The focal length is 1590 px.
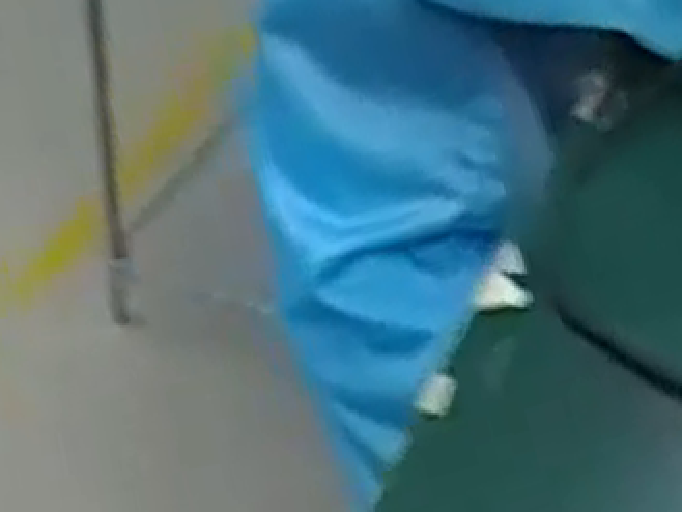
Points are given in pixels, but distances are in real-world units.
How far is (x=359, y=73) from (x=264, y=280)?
2.485ft

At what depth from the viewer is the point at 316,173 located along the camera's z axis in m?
0.960

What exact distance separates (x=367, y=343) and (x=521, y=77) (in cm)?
21.5

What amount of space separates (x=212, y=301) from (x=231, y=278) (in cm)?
4.2

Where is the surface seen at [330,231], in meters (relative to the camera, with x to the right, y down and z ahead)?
(-0.006, -0.014, 0.921)

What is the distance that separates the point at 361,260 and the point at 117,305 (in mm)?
877

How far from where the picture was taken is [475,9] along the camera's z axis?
0.792 m

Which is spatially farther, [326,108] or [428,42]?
[326,108]

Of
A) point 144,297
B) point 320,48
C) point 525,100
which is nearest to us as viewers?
point 525,100

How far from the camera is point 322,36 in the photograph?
0.925 meters

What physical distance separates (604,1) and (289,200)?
0.281 meters

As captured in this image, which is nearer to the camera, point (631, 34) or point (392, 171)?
point (631, 34)

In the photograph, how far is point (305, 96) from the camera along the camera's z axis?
0.952 m

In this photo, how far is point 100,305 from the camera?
1.818m

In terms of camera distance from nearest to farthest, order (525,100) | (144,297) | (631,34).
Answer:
(631,34)
(525,100)
(144,297)

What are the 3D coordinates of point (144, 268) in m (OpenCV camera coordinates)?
(-0.212, 0.014, 1.745)

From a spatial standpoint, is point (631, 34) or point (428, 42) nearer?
point (631, 34)

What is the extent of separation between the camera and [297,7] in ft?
3.105

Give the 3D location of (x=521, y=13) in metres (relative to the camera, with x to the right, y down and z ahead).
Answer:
(0.088, -0.118, 0.778)

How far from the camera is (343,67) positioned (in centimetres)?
92.1

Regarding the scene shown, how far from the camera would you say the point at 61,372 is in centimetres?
185.7

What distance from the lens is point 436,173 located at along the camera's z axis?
87.9 cm

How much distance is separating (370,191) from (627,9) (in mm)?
212
